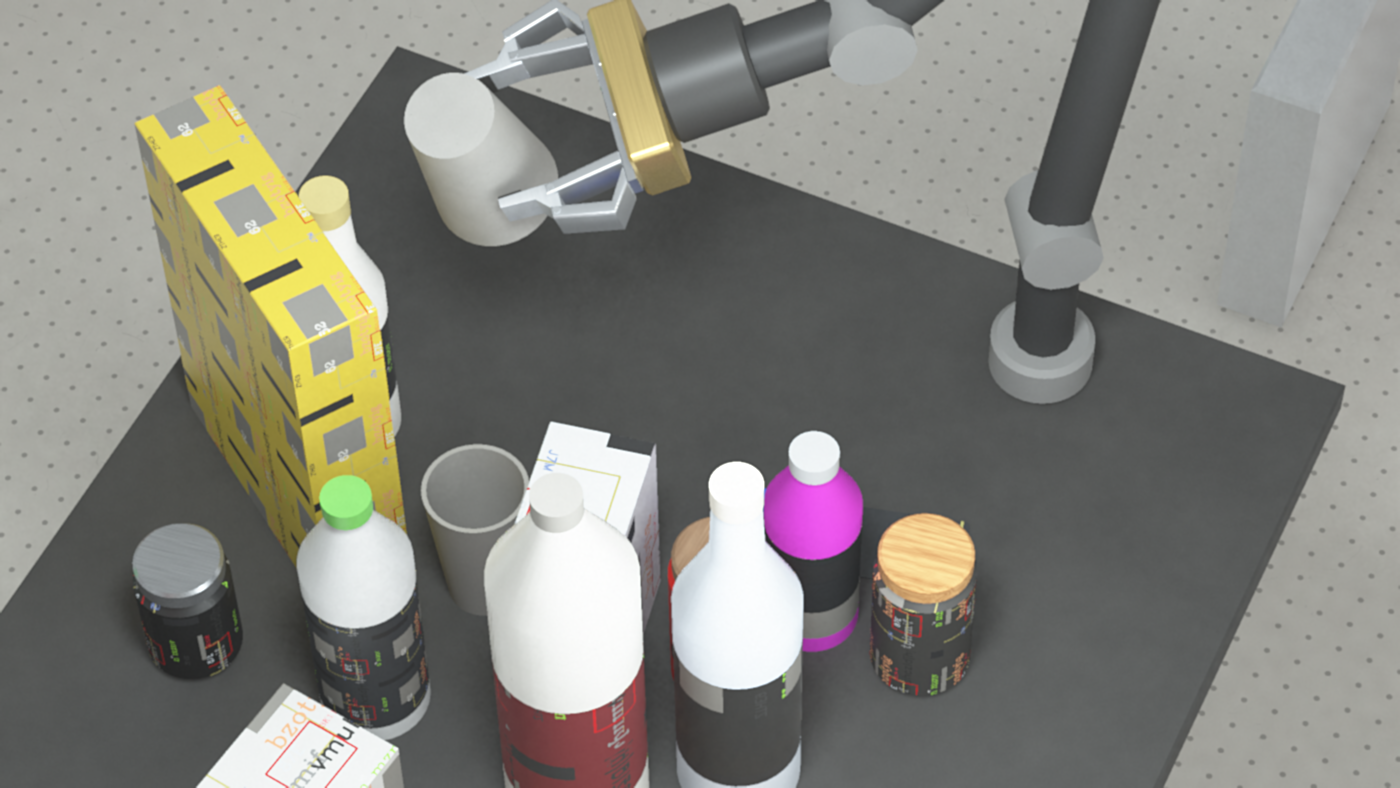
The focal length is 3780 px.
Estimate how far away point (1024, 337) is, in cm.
246.5
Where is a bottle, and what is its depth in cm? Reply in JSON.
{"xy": [818, 536], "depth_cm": 228.1}
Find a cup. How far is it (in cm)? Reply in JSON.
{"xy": [471, 514], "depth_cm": 239.1}
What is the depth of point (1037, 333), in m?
2.454
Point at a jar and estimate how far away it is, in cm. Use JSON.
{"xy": [187, 601], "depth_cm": 230.2}
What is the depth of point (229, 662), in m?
2.371
